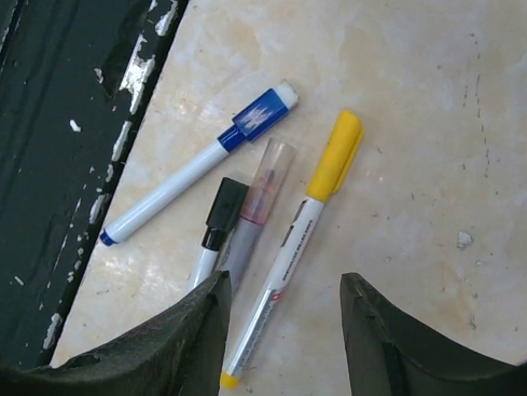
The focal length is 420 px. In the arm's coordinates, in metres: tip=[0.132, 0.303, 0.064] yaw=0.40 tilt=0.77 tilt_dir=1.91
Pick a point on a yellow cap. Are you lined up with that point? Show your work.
Yellow cap: pixel (346, 136)
Going straight down, the gripper lands at: (281, 254)
Offset right in the picture ≈ 0.028 m
Offset up in the picture ≈ 0.054 m
Picture right, in the arm's axes = (cos(yaw), sin(yaw)) = (cos(0.40), sin(0.40)) = (0.921, 0.389)
Picture up, in the arm's axes = (-sin(yaw), cos(yaw)) = (-0.389, 0.921)
Move = offset right × picture right + offset up × picture up = 0.028 × (0.921, 0.389) + 0.054 × (-0.389, 0.921) = (0.005, 0.061) m
Goal = tip + move = (0.132, 0.303) + (0.005, 0.061) = (0.137, 0.364) m
Length of the move = √(0.005² + 0.061²) = 0.061 m
Lined up (within 0.02 m)? 0.061 ≥ 0.02, so no
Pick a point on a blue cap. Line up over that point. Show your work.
Blue cap: pixel (267, 110)
Going straight down, the gripper lands at: (281, 254)
Offset right in the picture ≈ -0.007 m
Offset up in the picture ≈ 0.065 m
Picture right, in the arm's axes = (cos(yaw), sin(yaw)) = (cos(0.40), sin(0.40)) = (0.921, 0.389)
Picture up, in the arm's axes = (-sin(yaw), cos(yaw)) = (-0.389, 0.921)
Move = offset right × picture right + offset up × picture up = -0.007 × (0.921, 0.389) + 0.065 × (-0.389, 0.921) = (-0.032, 0.057) m
Goal = tip + move = (0.132, 0.303) + (-0.032, 0.057) = (0.100, 0.360) m
Length of the move = √((-0.032)² + 0.057²) = 0.065 m
Lined up to begin with (within 0.02 m)? 0.065 ≥ 0.02, so no
